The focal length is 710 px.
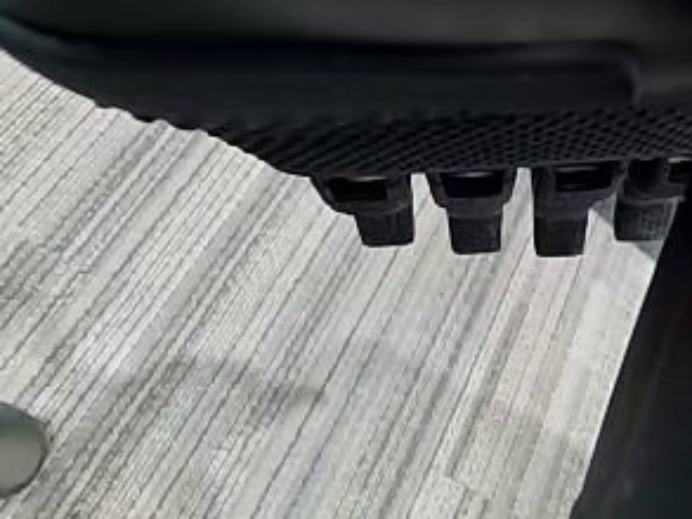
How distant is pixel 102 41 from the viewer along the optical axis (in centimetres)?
6.6

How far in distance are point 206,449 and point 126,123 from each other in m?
0.26

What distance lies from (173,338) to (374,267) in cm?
17.4

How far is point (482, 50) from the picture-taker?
5.9 centimetres

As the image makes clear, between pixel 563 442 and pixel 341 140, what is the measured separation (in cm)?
64.9

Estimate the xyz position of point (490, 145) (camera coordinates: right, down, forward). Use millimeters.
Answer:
(18, -14, 85)

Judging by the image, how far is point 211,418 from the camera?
1.850 feet

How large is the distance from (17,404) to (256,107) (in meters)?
0.51

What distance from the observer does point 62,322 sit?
0.55m

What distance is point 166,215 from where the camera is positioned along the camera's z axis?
59.1 cm

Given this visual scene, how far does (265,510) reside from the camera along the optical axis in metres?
0.56

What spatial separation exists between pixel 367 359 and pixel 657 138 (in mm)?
552

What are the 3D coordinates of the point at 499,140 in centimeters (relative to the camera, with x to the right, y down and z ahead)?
(1.8, -1.4, 8.4)

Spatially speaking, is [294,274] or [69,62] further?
[294,274]

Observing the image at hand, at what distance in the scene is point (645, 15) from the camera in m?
0.05

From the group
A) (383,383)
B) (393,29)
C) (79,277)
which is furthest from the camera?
(383,383)

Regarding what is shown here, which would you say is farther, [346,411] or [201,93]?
[346,411]

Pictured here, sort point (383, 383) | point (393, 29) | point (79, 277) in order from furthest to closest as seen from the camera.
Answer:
point (383, 383), point (79, 277), point (393, 29)

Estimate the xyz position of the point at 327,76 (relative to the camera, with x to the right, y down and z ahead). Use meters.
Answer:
(-0.002, -0.016, 0.064)

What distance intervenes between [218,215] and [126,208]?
6.6 cm

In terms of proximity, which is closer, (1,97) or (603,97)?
(603,97)

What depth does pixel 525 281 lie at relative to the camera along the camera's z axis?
2.310 feet

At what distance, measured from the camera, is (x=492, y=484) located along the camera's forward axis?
634 millimetres
